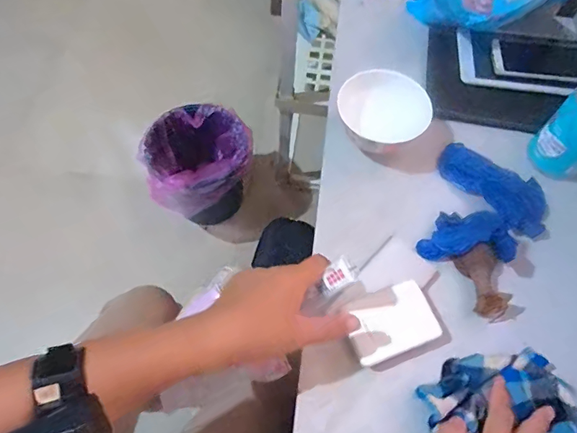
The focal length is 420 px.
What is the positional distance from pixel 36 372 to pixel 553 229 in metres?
0.575

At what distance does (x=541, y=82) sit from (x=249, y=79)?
1394mm

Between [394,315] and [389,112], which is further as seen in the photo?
[389,112]

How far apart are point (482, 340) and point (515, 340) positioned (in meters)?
0.038

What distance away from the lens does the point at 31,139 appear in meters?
1.853

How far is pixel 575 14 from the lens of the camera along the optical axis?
0.708m

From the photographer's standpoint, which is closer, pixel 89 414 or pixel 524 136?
pixel 89 414

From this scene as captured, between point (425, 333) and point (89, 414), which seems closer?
point (89, 414)

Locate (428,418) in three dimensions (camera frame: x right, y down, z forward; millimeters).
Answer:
(137, 198, 415)

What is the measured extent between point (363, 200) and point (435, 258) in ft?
0.369

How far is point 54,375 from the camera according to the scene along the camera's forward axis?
0.325 metres

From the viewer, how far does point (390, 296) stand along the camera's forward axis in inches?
18.16

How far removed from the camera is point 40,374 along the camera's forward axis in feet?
1.069

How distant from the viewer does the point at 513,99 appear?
0.617 meters

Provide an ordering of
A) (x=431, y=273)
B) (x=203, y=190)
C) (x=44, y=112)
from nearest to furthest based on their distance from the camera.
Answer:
(x=431, y=273) < (x=203, y=190) < (x=44, y=112)

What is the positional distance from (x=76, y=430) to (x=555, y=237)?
54.7cm

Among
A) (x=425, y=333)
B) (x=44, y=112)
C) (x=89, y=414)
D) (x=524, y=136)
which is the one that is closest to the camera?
(x=89, y=414)

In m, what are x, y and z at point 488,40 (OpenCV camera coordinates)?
(0.315, -0.277, 0.664)

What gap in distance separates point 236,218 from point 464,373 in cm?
100.2

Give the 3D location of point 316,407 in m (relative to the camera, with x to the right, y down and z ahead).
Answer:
(0.029, 0.194, 0.429)

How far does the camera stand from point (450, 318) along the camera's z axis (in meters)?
0.473

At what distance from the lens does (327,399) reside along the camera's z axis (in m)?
0.432

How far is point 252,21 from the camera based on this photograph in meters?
1.649
